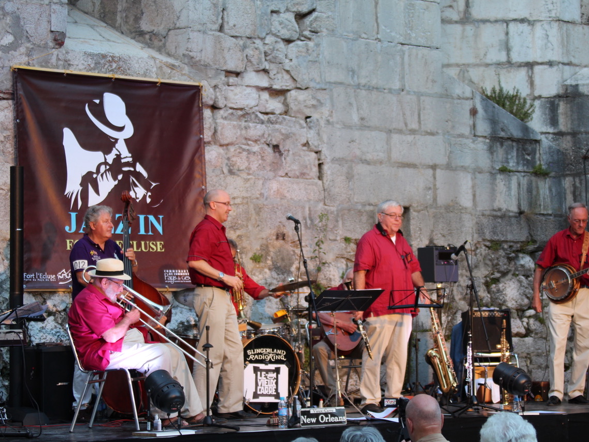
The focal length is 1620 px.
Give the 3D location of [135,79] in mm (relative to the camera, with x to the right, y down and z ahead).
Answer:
(-1609, -1431, 16425)

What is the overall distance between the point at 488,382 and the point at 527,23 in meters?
5.76

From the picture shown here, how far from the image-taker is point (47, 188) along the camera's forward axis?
15.5 m

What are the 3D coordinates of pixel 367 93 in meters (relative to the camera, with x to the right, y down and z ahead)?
(0.83, -1.46, 18.53)

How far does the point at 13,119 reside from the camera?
15373mm

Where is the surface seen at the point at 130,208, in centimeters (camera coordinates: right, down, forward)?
(-143, -11, 1410)

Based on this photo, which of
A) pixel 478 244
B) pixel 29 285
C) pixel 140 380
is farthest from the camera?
pixel 478 244

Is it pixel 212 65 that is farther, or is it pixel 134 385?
pixel 212 65

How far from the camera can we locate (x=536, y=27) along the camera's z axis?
20.3 m

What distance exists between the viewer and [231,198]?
16908 millimetres

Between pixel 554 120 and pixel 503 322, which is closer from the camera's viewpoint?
pixel 503 322

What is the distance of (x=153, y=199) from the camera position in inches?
646

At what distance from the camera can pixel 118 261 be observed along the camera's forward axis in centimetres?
1216

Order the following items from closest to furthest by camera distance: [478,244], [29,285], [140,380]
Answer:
[140,380] < [29,285] < [478,244]

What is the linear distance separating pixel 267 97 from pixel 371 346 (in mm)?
4220

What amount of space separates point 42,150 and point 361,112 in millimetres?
4367

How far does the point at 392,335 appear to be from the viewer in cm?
1450

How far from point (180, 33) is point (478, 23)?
492 cm

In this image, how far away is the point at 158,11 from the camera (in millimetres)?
17394

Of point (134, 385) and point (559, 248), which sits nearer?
point (134, 385)

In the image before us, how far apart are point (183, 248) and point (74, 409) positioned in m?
3.07

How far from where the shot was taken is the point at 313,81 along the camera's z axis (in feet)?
59.1

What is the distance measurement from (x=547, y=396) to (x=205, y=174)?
14.1ft
